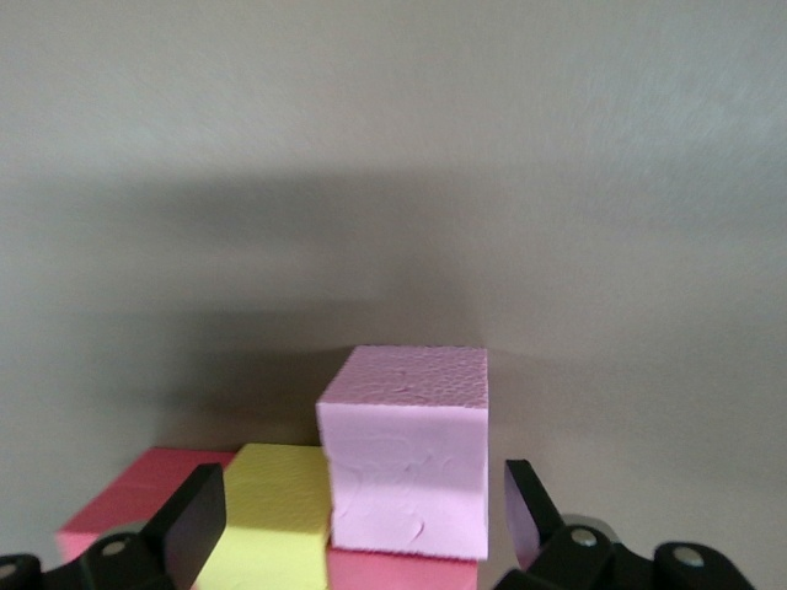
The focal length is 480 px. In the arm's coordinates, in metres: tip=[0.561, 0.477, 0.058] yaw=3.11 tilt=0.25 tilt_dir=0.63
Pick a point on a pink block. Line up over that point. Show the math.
Pink block: pixel (406, 449)
Where the gripper would land: (365, 470)
Offset right in the image ≈ 0.015 m
Offset up in the image ≈ 0.011 m
Image right, in the arm's axes = (cos(yaw), sin(yaw)) = (cos(3.11), sin(3.11)) = (-1.000, 0.032)
Image up, in the arm's axes = (-sin(yaw), cos(yaw)) = (-0.032, -1.000)
Move = offset right × image right + offset up × image up = 0.015 × (-1.000, 0.032) + 0.011 × (-0.032, -1.000) = (-0.015, -0.011) m
New position = tip + move = (0.561, 0.477) + (-0.015, -0.011) = (0.546, 0.466) m
Length of the move = √((-0.015)² + (-0.011)²) = 0.019 m
Lined up already (within 0.02 m)? 0.019 < 0.02, so yes
